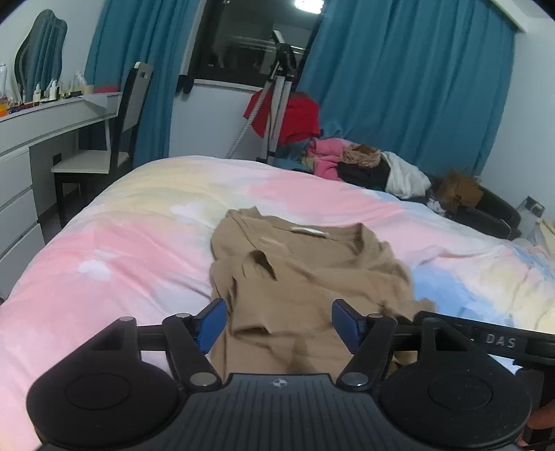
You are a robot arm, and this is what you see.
Query: Which one is less deep in the scene, the spot at pixel <141, 145> or the spot at pixel <420, 154>? Format: JSON
Result: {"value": "spot at pixel <141, 145>"}
Query: Find the distance between the spot at pixel <397, 95> and the camera. I need it in feet. Format: JSON
Result: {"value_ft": 4.6}
Query: What distance separates the spot at pixel <330, 74> from the camera (feet)? Format: JSON
Result: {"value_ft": 4.3}
Query: How far is it from the spot at pixel <328, 115> over to the spot at pixel <330, 74> (feet)? Format: JSON
Result: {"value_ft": 0.9}
Query: 3 feet: is the spot at pixel <328, 115> farther than that from the camera? Format: JSON
Result: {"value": true}
